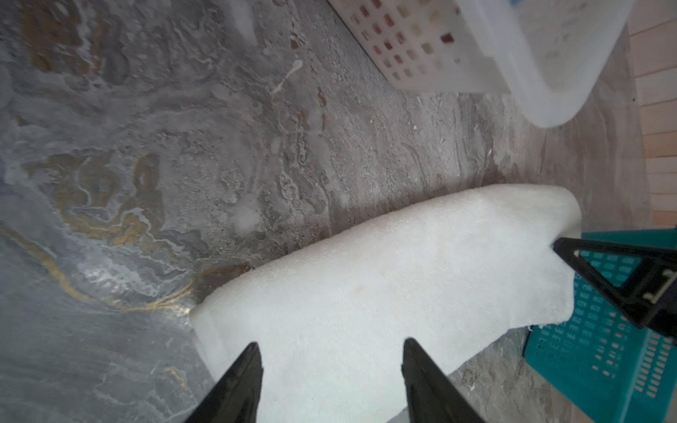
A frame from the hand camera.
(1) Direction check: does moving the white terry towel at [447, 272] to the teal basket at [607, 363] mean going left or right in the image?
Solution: Right
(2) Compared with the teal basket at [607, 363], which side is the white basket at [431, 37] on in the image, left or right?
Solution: Left
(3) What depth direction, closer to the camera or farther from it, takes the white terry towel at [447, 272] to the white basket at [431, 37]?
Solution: Closer
